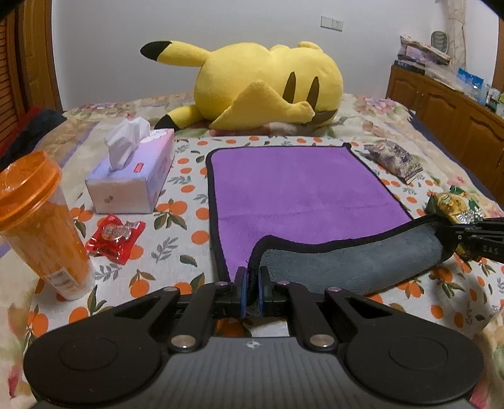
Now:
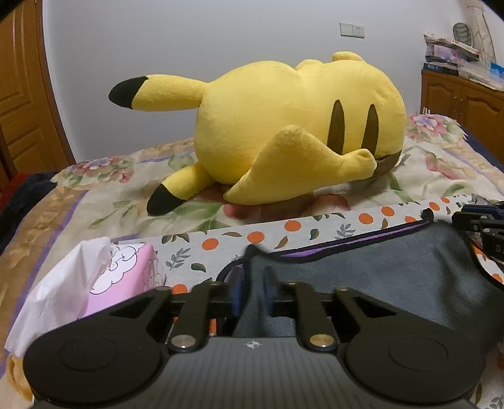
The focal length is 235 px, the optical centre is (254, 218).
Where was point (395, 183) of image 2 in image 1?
[331, 132]
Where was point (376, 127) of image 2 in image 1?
[317, 91]
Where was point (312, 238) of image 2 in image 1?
[265, 144]
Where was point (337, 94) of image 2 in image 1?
[293, 68]
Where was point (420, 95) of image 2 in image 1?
[386, 87]
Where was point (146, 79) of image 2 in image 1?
[171, 43]
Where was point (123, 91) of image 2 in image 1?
[152, 48]
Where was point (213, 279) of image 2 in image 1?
[204, 156]
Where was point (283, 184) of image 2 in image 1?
[250, 114]
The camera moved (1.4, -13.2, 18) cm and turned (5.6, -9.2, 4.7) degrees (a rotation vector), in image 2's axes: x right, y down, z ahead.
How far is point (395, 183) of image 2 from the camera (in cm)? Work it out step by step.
Match in image 1: (331, 132)
Lens distortion: too large to triangulate
Depth by eye ~ 39.6 cm
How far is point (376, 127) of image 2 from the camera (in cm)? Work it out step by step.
Match in image 1: (317, 91)
Lens distortion: too large to triangulate
Depth by eye ~ 32.0 cm
